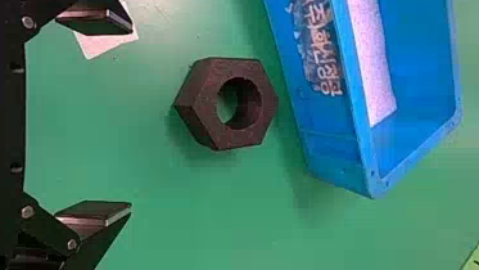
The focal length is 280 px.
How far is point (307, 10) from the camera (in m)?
0.29
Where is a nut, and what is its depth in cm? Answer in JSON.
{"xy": [216, 73], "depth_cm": 25.0}
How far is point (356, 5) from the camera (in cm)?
39.9
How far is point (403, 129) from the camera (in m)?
0.41
